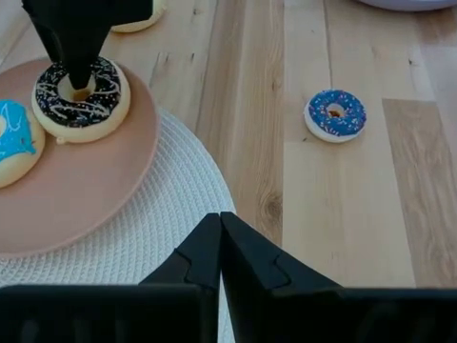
<question>For the pink plate @ (18, 220) to end up at the blue-iced donut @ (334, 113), does it shift right or left?</question>
<answer>right</answer>
<question>With the gripper camera view in mind, would the blue-iced donut be narrower than 3 centimeters? True or false?</question>
<answer>false</answer>
<question>Relative to the photo, should the blue-iced donut be pushed down or up so it arrives at the pink plate @ (18, 220)?</question>
<answer>down</answer>
